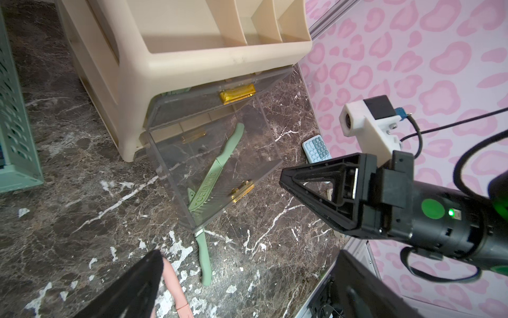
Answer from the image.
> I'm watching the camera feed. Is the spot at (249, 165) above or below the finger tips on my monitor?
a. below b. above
b
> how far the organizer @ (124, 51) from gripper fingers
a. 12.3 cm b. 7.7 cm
a
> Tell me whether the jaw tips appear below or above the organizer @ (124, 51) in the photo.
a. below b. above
a
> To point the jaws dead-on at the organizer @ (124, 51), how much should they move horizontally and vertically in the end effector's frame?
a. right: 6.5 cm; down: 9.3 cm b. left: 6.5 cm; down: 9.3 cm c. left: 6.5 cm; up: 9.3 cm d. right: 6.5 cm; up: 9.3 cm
c
